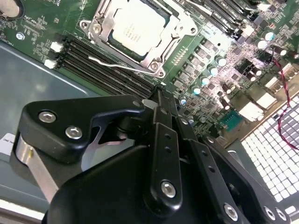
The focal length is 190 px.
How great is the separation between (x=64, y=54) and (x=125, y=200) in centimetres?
17.8

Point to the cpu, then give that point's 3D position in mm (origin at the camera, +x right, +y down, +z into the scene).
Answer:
(138, 28), at (-11, -80, 180)

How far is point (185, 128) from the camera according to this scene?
0.392 feet

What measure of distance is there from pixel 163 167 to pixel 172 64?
154mm

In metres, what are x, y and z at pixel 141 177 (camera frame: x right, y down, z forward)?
(-0.003, 0.027, 0.073)

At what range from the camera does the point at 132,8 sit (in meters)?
0.171

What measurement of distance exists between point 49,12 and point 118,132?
0.152m

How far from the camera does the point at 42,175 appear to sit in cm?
6.9

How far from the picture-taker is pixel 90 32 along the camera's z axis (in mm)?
185

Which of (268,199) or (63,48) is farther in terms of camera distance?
(63,48)

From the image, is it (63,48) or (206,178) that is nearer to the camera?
(206,178)

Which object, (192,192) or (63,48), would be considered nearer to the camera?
(192,192)

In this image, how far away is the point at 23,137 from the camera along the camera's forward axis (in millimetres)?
72

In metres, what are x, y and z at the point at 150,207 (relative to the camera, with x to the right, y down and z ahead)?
(0.001, 0.033, 0.062)

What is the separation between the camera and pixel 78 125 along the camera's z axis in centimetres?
7.8

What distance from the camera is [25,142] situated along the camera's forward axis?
7.3 centimetres

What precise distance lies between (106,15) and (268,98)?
0.612 ft

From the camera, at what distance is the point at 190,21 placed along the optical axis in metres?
0.182
